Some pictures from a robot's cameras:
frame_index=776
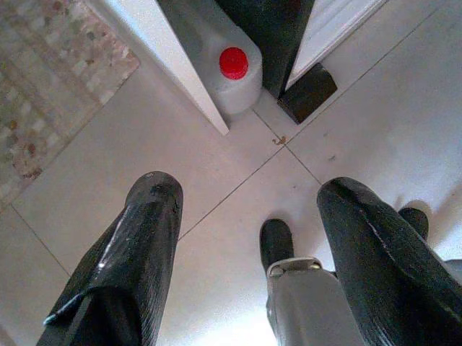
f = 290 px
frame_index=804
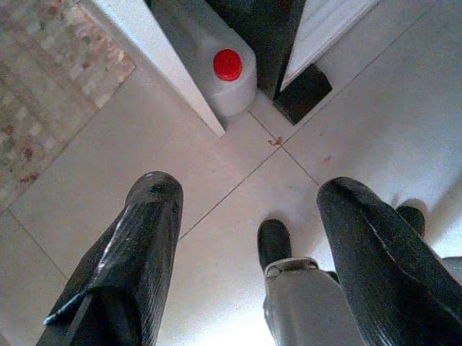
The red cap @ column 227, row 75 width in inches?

1.7 inches, roughly.

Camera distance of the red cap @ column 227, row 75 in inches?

Maybe 17.7 inches.

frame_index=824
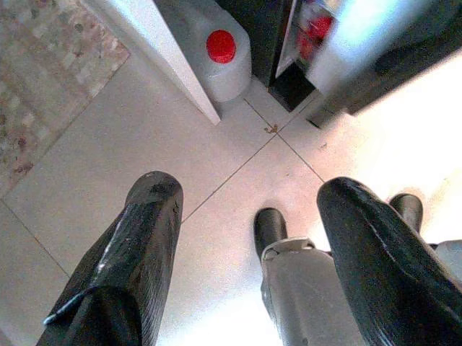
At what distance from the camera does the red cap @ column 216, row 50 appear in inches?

17.5 inches.

